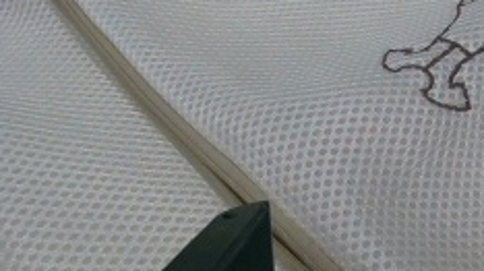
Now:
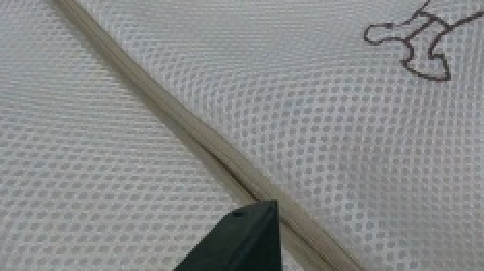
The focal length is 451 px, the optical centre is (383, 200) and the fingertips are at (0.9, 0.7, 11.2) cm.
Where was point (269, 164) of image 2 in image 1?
[283, 196]
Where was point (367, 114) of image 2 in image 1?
[385, 146]
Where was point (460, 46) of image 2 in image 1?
[481, 75]
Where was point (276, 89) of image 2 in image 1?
[292, 119]
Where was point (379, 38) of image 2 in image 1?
[398, 65]
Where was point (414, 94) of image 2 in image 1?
[434, 124]
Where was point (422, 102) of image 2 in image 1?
[442, 133]
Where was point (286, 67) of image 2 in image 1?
[303, 94]
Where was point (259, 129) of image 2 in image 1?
[275, 159]
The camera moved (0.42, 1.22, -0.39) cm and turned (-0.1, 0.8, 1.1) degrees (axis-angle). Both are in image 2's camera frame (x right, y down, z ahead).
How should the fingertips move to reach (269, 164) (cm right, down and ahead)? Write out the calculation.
Same point in image 1: (283, 196)
Lens distortion: small
Corrected for the turn = (283, 196) rotated by (0.1, -0.8, -1.1) degrees = (276, 197)
Disparity in y = 197 - 164 = 33 px
Pixels from centre = 197 - 200 = -3 px
Depth = (focal length × move down - pixels from centre × move ahead) / disparity = (451 × 1.22 - (-3) × (-0.39)) / 33 = (550.22 - 1.17) / 33 = 549.05 / 33 = 16.6 cm
Right of the camera = (x - centre x) × depth / focal length = (269 - 383) × 16.6 / 451 = -4.2 cm
Down from the camera = (y - centre y) × depth / focal length = (164 - 200) × 16.6 / 451 = -1.3 cm
From the fingertips = (right, down, depth) - fingertips = (-4.2, -1.3, 16.6) - (0.9, 0.7, 11.2) = (-5.1, -2.0, 5.4) cm
Between the fingers? no
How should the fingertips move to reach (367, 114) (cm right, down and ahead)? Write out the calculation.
Same point in image 1: (385, 146)
Lens distortion: small
Corrected for the turn = (385, 146) rotated by (0.1, -0.8, -1.1) degrees = (378, 145)
Disparity in y = 145 - 114 = 31 px
Pixels from centre = 145 - 200 = -55 px
Depth = (focal length × move down - pixels from centre × move ahead) / disparity = (451 × 1.22 - (-55) × (-0.39)) / 31 = (550.22 - 21.45) / 31 = 528.77 / 31 = 17.1 cm
Right of the camera = (x - centre x) × depth / focal length = (367 - 383) × 17.1 / 451 = -0.6 cm
Down from the camera = (y - centre y) × depth / focal length = (114 - 200) × 17.1 / 451 = -3.3 cm
From the fingertips = (right, down, depth) - fingertips = (-0.6, -3.3, 17.1) - (0.9, 0.7, 11.2) = (-1.5, -4.0, 5.9) cm
Between the fingers? no
